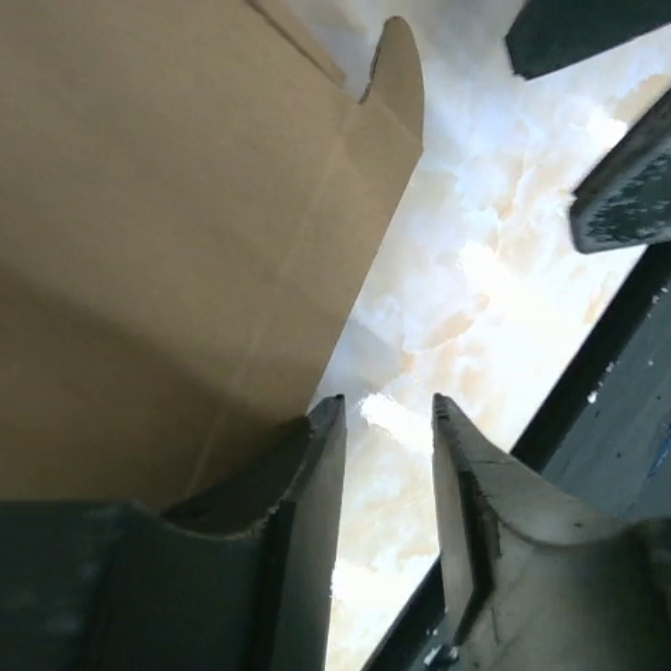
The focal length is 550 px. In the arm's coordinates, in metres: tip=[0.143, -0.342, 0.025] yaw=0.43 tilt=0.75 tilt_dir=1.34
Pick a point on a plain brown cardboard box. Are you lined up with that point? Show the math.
Plain brown cardboard box: at (164, 194)
Where the gripper would land, going straight down: (360, 391)
Error right in the picture: about -0.049 m
Error up in the picture: about 0.058 m
Picture right, in the arm's axes = (cos(yaw), sin(yaw)) = (cos(0.43), sin(0.43)) = (0.909, 0.417)
Picture up, in the arm's axes = (-sin(yaw), cos(yaw)) = (-0.417, 0.909)
Move = error right * picture right + error up * picture up = -0.049 * (0.909, 0.417) + 0.058 * (-0.417, 0.909) = (-0.069, 0.032) m
Goal = tip + move = (0.143, -0.342) + (-0.069, 0.032) = (0.074, -0.310) m
Distance to move = sqrt((-0.069)^2 + 0.032^2) = 0.076 m
Lined up (within 0.02 m)? 0.076 >= 0.02, so no
